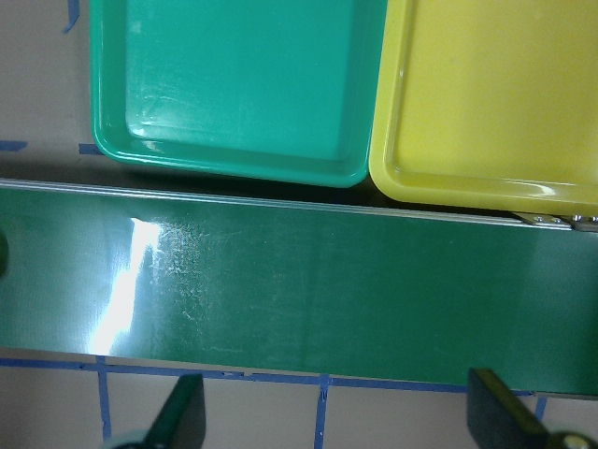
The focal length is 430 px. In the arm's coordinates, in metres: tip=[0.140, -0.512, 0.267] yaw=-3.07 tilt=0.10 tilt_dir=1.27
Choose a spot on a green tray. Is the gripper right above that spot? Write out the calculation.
Green tray: pixel (254, 89)
Going straight down, the gripper lands at: (324, 246)
Gap right in the image ≈ -0.060 m
Gap up in the image ≈ 0.131 m
Image right, in the arm's axes = (cos(yaw), sin(yaw)) = (cos(-3.07), sin(-3.07)) = (-0.997, -0.072)
Image up, in the arm's axes = (-sin(yaw), cos(yaw)) = (0.072, -0.997)
Move = gap right × image right + gap up × image up = -0.060 × (-0.997, -0.072) + 0.131 × (0.072, -0.997) = (0.069, -0.126) m
New position = tip + move = (0.140, -0.512) + (0.069, -0.126) = (0.209, -0.638) m
Length of the move = √(0.069² + (-0.126)²) = 0.144 m
Lined up (within 0.02 m)? 0.144 ≥ 0.02, so no
